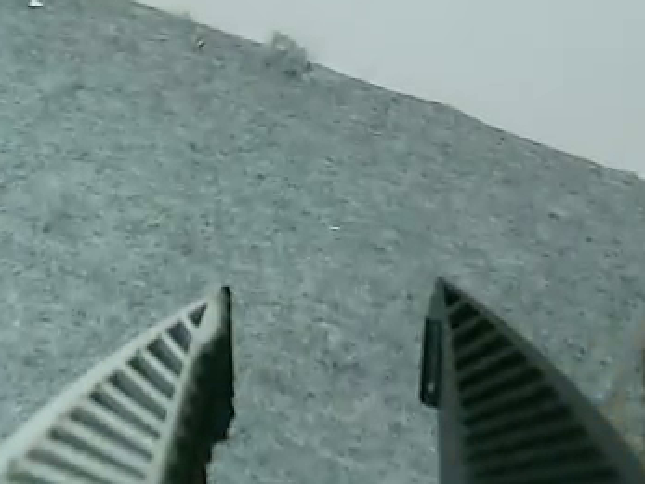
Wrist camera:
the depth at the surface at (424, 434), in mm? around 255 mm
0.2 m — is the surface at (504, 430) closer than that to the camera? yes
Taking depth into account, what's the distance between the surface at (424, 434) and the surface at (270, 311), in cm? around 6.2 cm
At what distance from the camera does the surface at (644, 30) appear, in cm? around 43.6 cm
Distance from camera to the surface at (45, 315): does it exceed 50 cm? no
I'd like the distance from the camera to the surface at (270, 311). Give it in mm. around 277 mm
